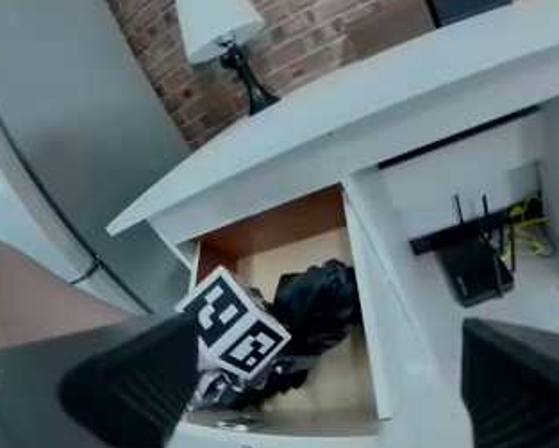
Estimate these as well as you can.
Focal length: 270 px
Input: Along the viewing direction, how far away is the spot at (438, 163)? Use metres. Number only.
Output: 0.683
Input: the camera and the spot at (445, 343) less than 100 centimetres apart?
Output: Yes
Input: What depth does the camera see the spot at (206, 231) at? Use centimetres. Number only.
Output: 40.5
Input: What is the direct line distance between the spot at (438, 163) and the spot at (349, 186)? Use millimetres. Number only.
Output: 546
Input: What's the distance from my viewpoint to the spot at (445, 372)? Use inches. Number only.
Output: 23.9
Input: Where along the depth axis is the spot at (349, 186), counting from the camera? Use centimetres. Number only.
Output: 31.0
